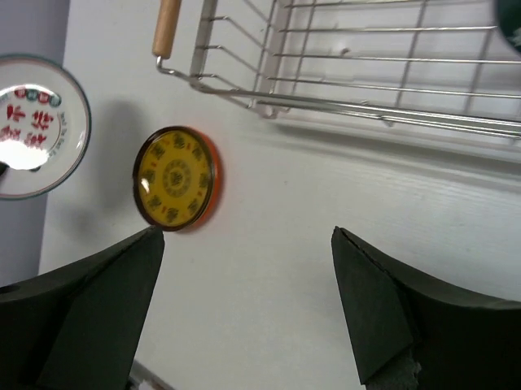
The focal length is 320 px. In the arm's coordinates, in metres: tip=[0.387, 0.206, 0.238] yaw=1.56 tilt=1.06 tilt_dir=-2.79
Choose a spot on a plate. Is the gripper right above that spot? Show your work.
Plate: pixel (44, 105)
Spot straight below the gripper: (369, 228)
Offset right in the picture ~ -0.394 m
Offset up in the picture ~ 0.165 m
Picture right, in the arm's axes = (cos(yaw), sin(yaw)) = (cos(1.56), sin(1.56)) = (0.011, 1.000)
Picture up, in the arm's axes = (-sin(yaw), cos(yaw)) = (-1.000, 0.011)
Move = offset right * picture right + offset up * picture up = -0.394 * (0.011, 1.000) + 0.165 * (-1.000, 0.011) = (-0.169, -0.392) m
New position = tip + move = (0.387, 0.206) + (-0.169, -0.392) = (0.218, -0.186) m
Length of the move = sqrt((-0.169)**2 + (-0.392)**2) = 0.427 m
Lined up (within 0.02 m)? 0.427 >= 0.02, so no
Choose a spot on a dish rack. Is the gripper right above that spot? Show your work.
Dish rack: pixel (415, 69)
Spot straight below the gripper: (369, 228)
Offset right in the picture ~ 0.051 m
Offset up in the picture ~ 0.154 m
Picture right, in the arm's axes = (cos(yaw), sin(yaw)) = (cos(1.56), sin(1.56)) = (0.011, 1.000)
Picture up, in the arm's axes = (-sin(yaw), cos(yaw)) = (-1.000, 0.011)
Move = offset right * picture right + offset up * picture up = 0.051 * (0.011, 1.000) + 0.154 * (-1.000, 0.011) = (-0.153, 0.053) m
New position = tip + move = (0.387, 0.206) + (-0.153, 0.053) = (0.234, 0.259) m
Length of the move = sqrt((-0.153)**2 + 0.053**2) = 0.162 m
Lined up (within 0.02 m)? 0.162 >= 0.02, so no
